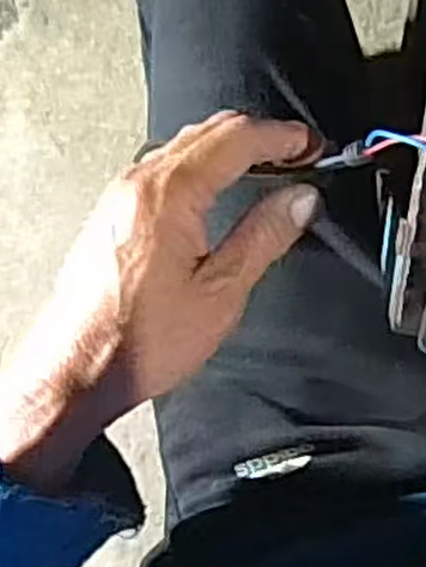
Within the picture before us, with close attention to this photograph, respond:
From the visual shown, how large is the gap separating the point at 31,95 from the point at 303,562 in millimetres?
781

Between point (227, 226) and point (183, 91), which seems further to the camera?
point (183, 91)

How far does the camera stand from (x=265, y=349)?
1.603 ft

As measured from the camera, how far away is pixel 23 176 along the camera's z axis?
3.625ft

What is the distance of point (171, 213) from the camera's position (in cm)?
34.0

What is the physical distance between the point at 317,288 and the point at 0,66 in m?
0.75

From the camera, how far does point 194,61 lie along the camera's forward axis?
510mm

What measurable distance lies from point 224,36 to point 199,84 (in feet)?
0.10

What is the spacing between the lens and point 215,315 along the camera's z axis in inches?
13.96

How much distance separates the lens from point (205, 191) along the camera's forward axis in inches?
13.68

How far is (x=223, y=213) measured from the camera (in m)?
0.35

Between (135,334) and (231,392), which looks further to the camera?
(231,392)

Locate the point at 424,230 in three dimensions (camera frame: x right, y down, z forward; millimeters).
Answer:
(74, -19, 310)

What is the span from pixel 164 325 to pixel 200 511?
18.1cm

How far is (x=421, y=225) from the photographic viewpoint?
0.31 m

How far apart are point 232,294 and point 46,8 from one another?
0.83 m

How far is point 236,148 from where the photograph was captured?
353 millimetres

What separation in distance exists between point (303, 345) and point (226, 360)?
0.140 feet

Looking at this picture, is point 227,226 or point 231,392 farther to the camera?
point 231,392

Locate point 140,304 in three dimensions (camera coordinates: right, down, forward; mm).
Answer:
(-27, 8, 339)

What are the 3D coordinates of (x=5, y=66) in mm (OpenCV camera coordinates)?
(-257, -270, 1105)
